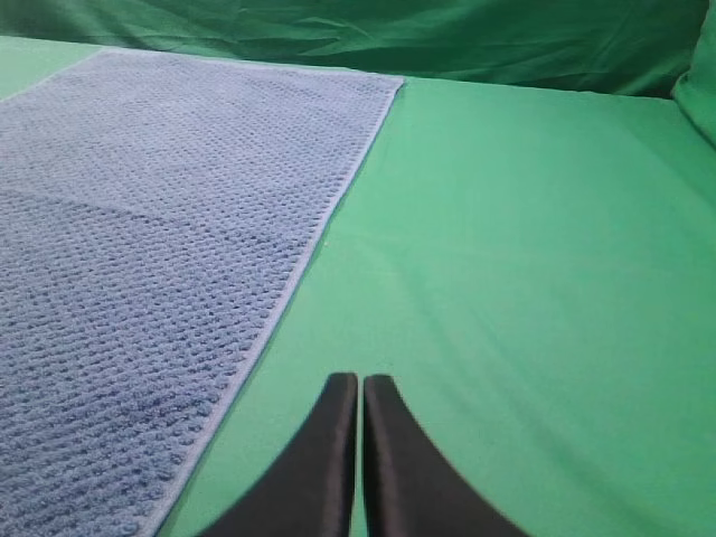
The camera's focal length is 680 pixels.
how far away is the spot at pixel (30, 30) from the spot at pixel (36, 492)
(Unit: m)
Best guess: 0.85 metres.
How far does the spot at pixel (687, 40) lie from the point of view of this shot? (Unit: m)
0.76 metres.
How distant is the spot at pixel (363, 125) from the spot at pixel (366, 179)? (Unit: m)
It comes to 0.12 metres.
